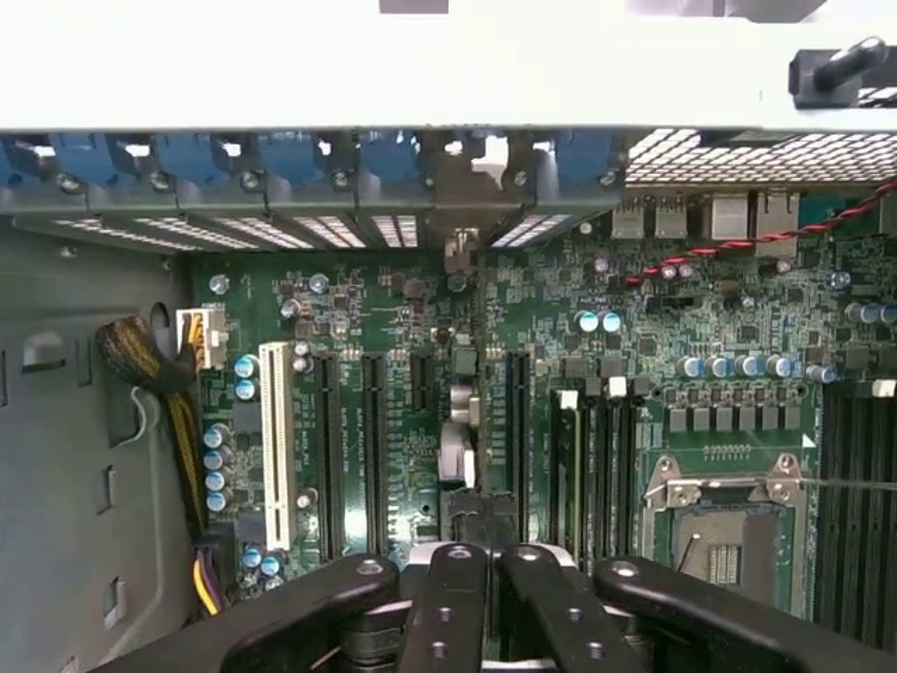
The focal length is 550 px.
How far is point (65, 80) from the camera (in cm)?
8.2
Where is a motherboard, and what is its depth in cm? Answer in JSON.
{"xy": [627, 410], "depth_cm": 23.6}
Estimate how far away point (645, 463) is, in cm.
24.4
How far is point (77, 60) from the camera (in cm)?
8.1
